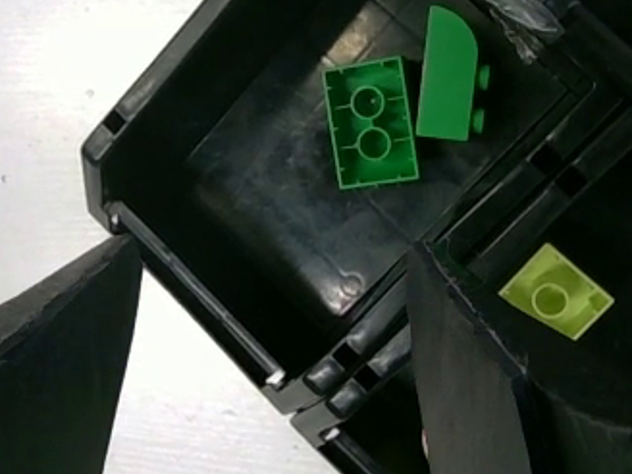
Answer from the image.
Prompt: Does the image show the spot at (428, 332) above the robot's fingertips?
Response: no

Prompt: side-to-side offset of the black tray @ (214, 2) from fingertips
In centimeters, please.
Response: left 2.2 cm

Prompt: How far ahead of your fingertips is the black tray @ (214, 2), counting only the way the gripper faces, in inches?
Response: 4.6 in

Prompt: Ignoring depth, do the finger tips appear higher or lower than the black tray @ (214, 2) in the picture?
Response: lower

